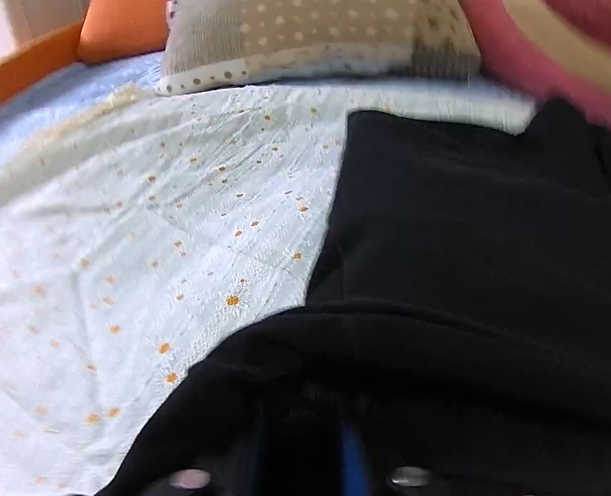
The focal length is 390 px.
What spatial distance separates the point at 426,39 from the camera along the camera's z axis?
0.370 metres

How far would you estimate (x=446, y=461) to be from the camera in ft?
0.306

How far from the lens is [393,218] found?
6.55 inches

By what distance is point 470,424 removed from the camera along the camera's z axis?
99mm

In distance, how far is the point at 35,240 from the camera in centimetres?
24.1

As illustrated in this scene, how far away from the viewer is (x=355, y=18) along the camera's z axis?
368 millimetres

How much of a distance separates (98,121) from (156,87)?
0.328 ft

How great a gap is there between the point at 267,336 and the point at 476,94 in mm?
409

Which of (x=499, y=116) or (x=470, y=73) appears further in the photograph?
(x=470, y=73)

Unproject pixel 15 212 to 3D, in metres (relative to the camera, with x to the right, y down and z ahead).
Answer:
(-0.261, -0.043, 0.278)

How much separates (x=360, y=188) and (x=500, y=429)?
0.131 m

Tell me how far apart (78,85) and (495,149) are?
77.2 cm

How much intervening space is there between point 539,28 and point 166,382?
47.9 cm

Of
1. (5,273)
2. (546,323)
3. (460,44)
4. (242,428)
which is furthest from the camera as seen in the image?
(460,44)

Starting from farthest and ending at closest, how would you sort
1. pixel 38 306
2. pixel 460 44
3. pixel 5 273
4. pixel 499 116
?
pixel 460 44
pixel 499 116
pixel 5 273
pixel 38 306

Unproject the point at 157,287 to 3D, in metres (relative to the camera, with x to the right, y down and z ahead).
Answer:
(-0.076, 0.019, 0.190)

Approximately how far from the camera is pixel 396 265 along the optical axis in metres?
0.146

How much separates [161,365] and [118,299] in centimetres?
5.9

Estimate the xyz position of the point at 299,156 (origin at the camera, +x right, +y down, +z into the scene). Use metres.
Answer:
(-0.004, -0.068, 0.278)

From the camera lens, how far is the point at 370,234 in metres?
0.162

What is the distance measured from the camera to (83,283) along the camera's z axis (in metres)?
0.200

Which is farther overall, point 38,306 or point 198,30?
point 198,30
